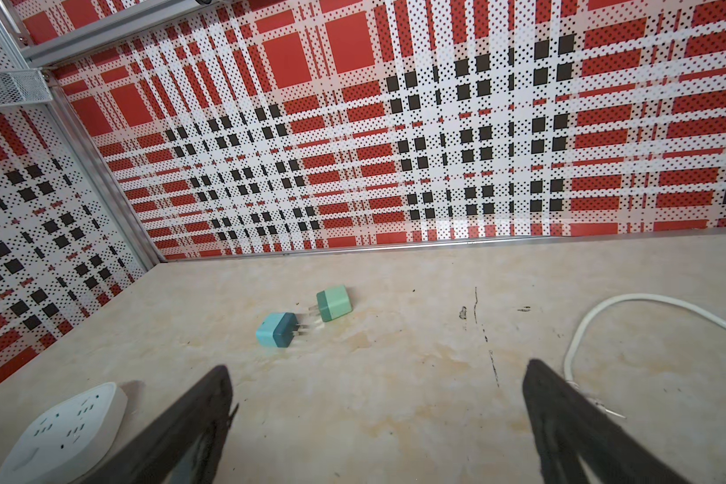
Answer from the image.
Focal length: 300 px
<question>Should the robot move its gripper left or right to get away from the teal plug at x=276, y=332?</question>
<answer>right</answer>
<question>Direction check: does moving the white power strip to the teal plug mean going left or right in the image?</question>
<answer>right</answer>
<question>To get to the white power strip, what vertical direction in the photo does the teal plug need to move in?</question>
<answer>down</answer>
